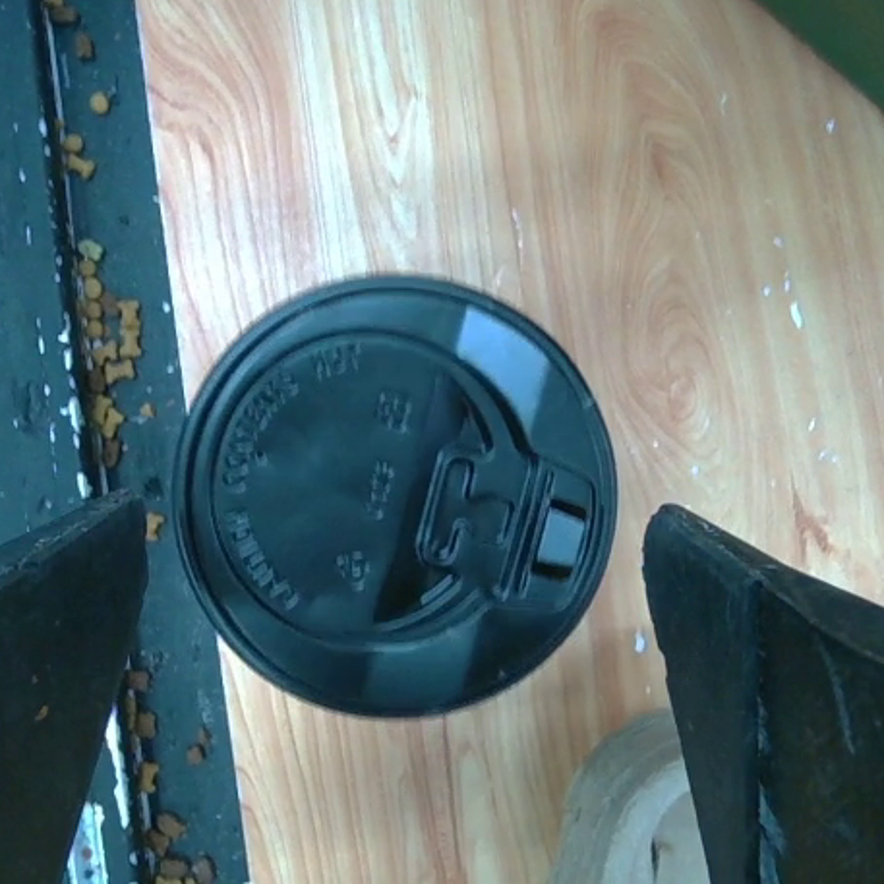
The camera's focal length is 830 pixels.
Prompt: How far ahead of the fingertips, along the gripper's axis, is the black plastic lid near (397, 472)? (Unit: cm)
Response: Something like 1.1 centimeters.

